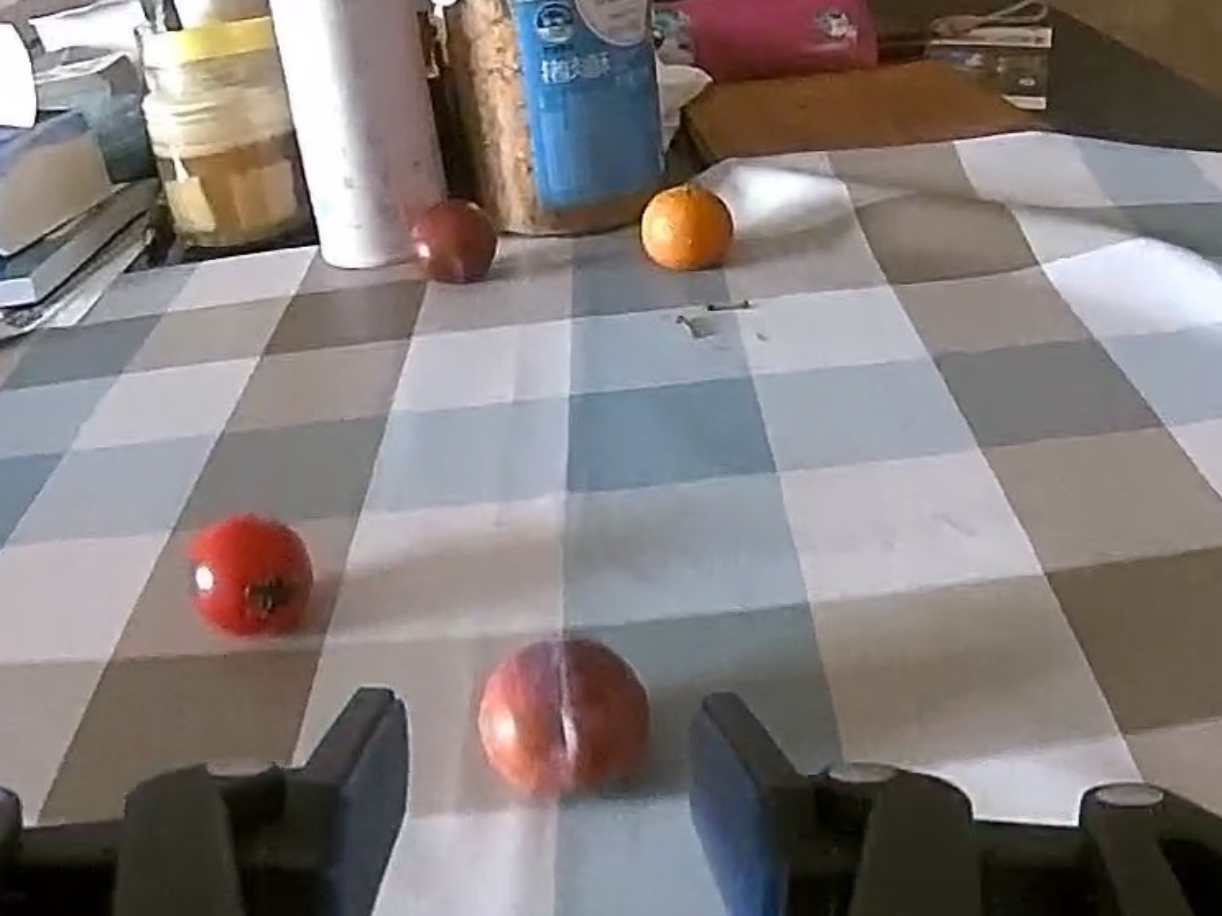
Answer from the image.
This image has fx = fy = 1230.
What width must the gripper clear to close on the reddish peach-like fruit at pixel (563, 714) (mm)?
36 mm wide.
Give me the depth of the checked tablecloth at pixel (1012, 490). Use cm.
Depth: 33.9 cm.
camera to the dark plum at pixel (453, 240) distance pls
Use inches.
It's 20.3 in away.
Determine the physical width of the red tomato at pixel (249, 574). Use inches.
Best guess: 1.3 in.
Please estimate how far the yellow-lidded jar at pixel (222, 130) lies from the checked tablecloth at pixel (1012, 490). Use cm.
That's roughly 42.4 cm.
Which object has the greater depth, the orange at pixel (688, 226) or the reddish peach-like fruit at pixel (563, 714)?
The orange sits farther back.
